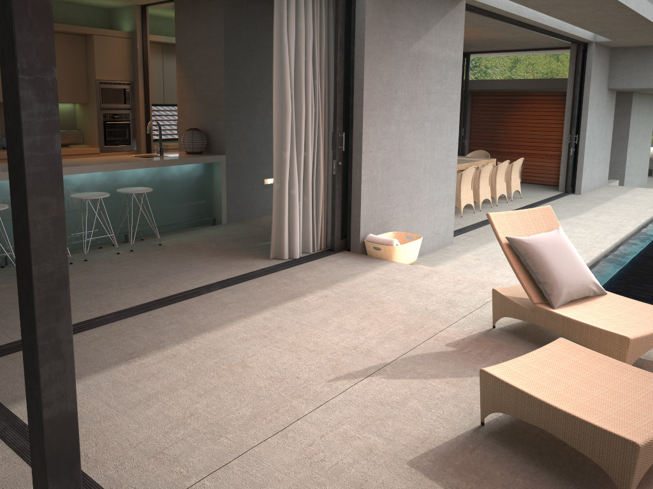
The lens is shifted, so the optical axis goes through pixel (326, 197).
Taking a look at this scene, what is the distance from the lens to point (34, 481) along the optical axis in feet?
6.63

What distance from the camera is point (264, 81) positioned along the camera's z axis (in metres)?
7.63

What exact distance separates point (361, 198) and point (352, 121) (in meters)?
0.82

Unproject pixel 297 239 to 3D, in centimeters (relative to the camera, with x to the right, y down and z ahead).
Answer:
(-29, 43, 571)

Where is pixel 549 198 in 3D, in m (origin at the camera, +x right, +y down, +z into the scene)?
(4.57, 0.03, 11.56)

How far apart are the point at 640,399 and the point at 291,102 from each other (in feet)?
12.9

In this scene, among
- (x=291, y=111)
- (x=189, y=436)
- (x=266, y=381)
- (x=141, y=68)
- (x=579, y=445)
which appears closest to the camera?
(x=579, y=445)

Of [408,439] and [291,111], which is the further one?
[291,111]

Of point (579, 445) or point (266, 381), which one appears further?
point (266, 381)

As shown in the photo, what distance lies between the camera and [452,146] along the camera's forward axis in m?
7.43

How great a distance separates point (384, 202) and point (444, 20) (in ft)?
7.99

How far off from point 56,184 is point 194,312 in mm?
2594

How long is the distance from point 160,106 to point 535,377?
828 centimetres

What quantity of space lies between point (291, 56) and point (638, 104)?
45.3 ft

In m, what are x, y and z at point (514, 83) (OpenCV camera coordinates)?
(4.84, -2.92, 14.46)

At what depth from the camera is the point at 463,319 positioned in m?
4.21

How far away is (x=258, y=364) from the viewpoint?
345 centimetres

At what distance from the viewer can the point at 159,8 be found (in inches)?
333

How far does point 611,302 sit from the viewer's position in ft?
12.6

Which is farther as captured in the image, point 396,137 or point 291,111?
point 396,137

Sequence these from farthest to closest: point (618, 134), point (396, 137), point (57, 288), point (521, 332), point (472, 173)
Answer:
point (618, 134)
point (472, 173)
point (396, 137)
point (521, 332)
point (57, 288)

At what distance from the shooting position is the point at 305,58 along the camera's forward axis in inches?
221

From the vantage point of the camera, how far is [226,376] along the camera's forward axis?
329 centimetres
